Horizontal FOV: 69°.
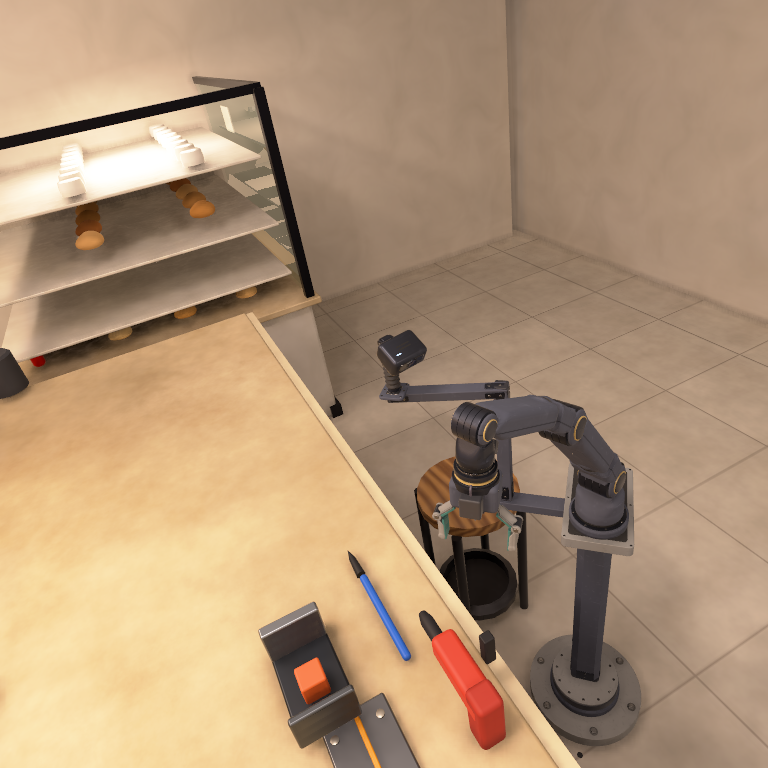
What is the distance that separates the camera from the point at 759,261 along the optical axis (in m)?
3.509

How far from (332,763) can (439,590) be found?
0.394 metres

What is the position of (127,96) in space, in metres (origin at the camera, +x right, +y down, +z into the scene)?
(-1.684, -1.887, 3.686)

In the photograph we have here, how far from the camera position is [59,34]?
3.400 metres

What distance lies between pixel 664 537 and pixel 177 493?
1.999m

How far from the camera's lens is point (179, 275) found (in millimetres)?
3253

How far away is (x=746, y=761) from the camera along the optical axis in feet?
5.616

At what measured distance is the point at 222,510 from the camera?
1.532 m

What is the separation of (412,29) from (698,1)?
1958 millimetres

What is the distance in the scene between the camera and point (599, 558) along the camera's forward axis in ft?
4.998

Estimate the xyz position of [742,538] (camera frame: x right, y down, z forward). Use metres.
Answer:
(1.501, 0.647, 2.350)

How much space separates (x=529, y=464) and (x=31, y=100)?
12.142 feet

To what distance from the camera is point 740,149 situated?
336.2 centimetres

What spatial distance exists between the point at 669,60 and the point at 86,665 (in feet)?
14.143

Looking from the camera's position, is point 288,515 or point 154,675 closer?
point 154,675

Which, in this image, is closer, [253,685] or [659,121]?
[253,685]

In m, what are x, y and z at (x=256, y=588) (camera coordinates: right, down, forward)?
(-0.295, 0.473, 1.300)

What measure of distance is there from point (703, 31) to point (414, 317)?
2529 millimetres

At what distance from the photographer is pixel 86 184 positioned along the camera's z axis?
2.779 metres

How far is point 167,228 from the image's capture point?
3.117 meters

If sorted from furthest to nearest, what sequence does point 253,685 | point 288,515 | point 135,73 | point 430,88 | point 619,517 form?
1. point 430,88
2. point 135,73
3. point 288,515
4. point 619,517
5. point 253,685

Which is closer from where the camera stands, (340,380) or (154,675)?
(154,675)

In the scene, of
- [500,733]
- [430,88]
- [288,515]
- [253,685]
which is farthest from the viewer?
[430,88]
